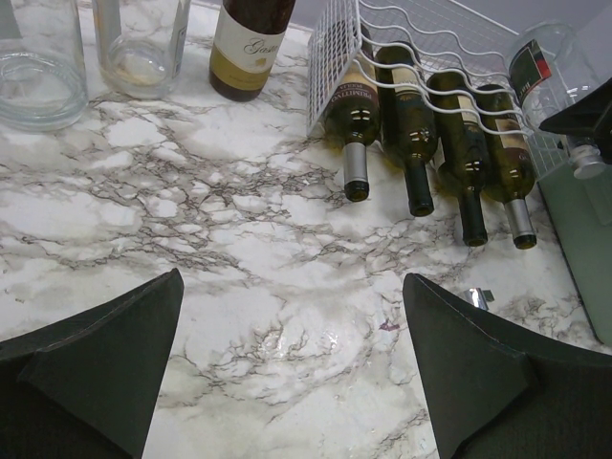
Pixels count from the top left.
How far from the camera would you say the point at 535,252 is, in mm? 591
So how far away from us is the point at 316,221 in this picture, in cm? 45.0
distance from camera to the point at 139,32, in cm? 36.6
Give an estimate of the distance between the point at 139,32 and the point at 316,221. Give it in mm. 269
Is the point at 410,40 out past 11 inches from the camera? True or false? True.
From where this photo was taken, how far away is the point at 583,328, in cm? 55.4
